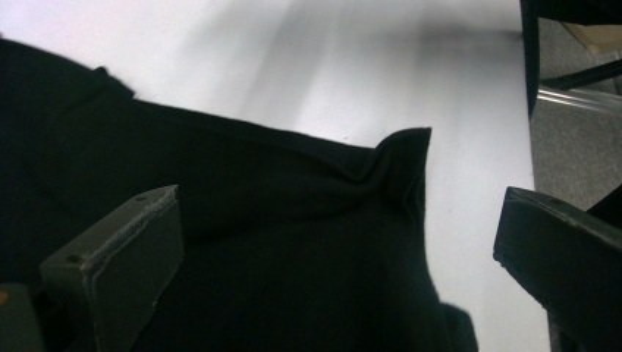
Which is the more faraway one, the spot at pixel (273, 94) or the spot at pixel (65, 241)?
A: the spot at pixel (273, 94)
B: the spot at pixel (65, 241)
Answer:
A
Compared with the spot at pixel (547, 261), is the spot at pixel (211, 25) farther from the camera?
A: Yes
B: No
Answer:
A
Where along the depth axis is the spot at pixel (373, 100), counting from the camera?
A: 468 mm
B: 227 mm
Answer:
B
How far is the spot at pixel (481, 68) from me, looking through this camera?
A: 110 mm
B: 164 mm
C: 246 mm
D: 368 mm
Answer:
C
